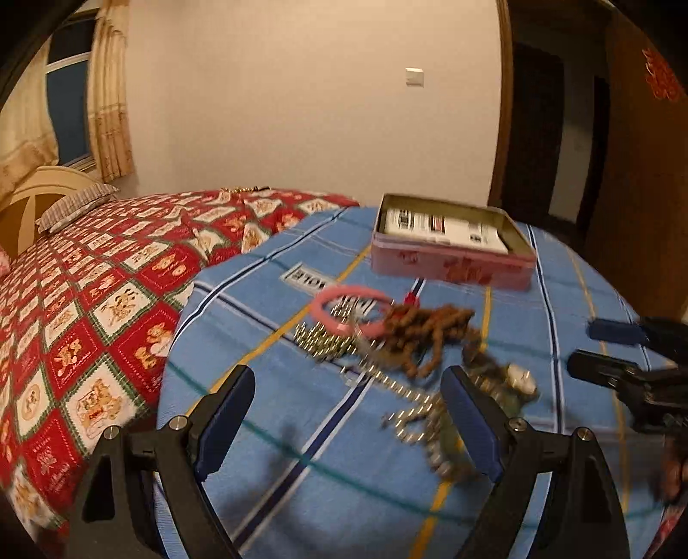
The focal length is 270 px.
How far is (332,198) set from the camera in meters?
0.58

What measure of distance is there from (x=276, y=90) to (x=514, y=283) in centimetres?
162.2

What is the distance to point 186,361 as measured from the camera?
0.583 ft

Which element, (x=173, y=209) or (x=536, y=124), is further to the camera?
(x=536, y=124)

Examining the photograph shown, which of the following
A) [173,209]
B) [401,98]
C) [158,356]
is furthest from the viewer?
[401,98]

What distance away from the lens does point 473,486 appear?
0.11 m

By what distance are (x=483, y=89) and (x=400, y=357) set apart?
1.41 meters

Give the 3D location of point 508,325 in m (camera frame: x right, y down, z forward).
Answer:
(0.159, 0.028, 0.224)

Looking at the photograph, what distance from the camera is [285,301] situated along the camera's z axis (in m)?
0.24

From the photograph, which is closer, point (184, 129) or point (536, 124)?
point (184, 129)

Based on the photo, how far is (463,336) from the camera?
20.1 cm

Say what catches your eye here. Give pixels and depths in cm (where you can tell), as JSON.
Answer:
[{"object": "red quilted bed", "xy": [86, 275]}, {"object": "open pink tin", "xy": [452, 262], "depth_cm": 26.7}, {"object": "blue plaid tablecloth", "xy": [275, 387], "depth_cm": 16.8}]

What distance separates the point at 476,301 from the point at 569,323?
0.12m

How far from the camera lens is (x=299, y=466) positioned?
124mm

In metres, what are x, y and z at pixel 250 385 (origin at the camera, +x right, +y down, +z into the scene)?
(-0.041, 0.038, 0.104)

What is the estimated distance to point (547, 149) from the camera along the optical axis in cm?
188.1

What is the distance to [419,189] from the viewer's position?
1307 millimetres
